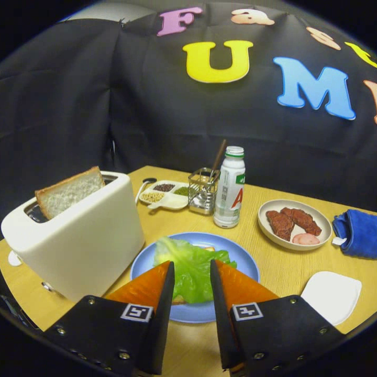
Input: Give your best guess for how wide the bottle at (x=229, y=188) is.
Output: The bottle at (x=229, y=188): about 0.058 metres.
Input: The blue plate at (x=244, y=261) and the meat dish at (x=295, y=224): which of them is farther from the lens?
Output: The farther one is the meat dish.
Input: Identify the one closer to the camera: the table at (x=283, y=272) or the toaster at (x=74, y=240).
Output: The toaster is nearer.
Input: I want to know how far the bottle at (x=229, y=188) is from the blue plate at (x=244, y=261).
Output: Roughly 0.179 metres.
